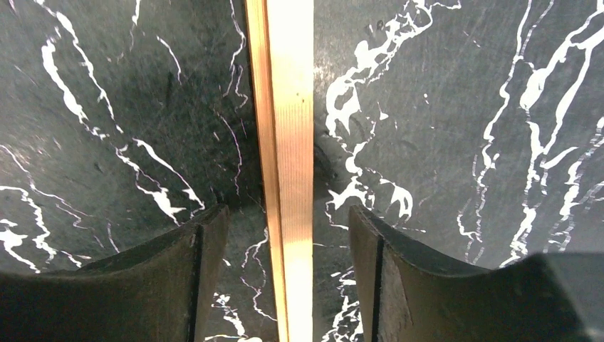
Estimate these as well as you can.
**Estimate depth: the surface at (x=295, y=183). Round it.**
Approx. 0.15 metres

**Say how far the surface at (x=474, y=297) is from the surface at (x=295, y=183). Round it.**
Approx. 0.10 metres

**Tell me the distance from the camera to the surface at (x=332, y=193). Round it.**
Approx. 0.16 metres

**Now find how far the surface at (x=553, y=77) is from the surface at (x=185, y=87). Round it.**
Approx. 0.18 metres

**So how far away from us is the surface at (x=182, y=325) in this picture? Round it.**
Approx. 0.09 metres

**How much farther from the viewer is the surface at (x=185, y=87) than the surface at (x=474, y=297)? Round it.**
Approx. 0.07 metres

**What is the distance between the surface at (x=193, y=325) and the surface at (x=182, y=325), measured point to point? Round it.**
Approx. 0.01 metres

